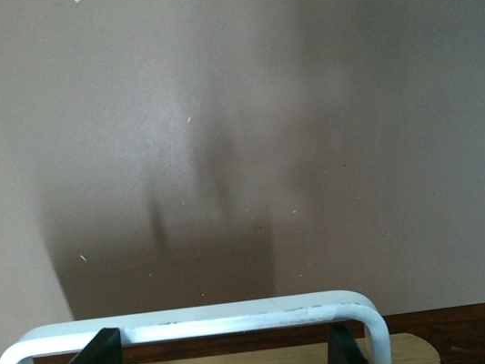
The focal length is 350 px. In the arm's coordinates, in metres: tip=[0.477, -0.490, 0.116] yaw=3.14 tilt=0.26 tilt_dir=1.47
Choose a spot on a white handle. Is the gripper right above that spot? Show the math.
White handle: at (323, 307)
Spot straight below the gripper: (237, 235)
Offset right in the picture ≈ 0.042 m
Offset up in the picture ≈ 0.029 m (measured parallel to the ground, though from here the point appears below the landing spot)
Picture right, in the arm's axes = (cos(yaw), sin(yaw)) = (cos(3.14), sin(3.14)) = (-1.000, 0.002)
Picture up, in the arm's axes = (-sin(yaw), cos(yaw)) = (-0.002, -1.000)
Move = offset right × picture right + offset up × picture up = 0.042 × (-1.000, 0.002) + 0.029 × (-0.002, -1.000) = (-0.042, -0.029) m
Goal = tip + move = (0.477, -0.490) + (-0.042, -0.029) = (0.435, -0.519) m
Distance to move = √((-0.042)² + (-0.029)²) = 0.051 m
Lined up (within 0.02 m)? 0.051 ≥ 0.02, so no
